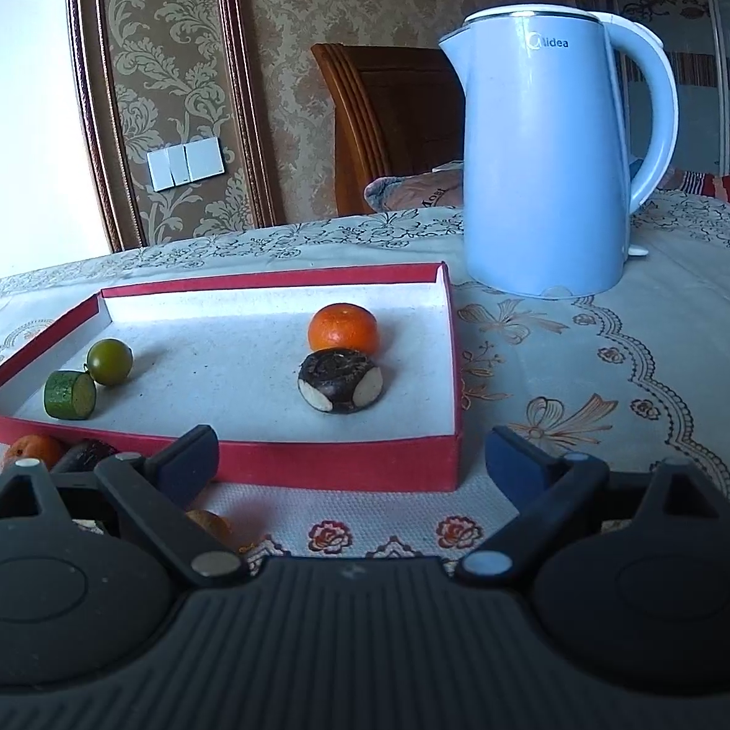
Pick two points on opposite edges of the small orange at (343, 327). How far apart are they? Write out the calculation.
Physical span ≈ 4.2 cm
Edges: (308, 325), (378, 330)
Span in pixels = √((378 - 308)² + (330 - 325)²) = 70 px
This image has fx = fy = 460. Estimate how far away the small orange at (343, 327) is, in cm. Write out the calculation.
Depth = focal length × physical span / span in pixels = 460 × 4.2 / 70 = 27.6 cm
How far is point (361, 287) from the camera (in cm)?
35.0
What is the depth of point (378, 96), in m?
1.188
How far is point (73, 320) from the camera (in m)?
0.358
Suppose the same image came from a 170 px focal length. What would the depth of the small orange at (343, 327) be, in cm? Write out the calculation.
Depth = focal length × physical span / span in pixels = 170 × 4.2 / 70 = 10.2 cm
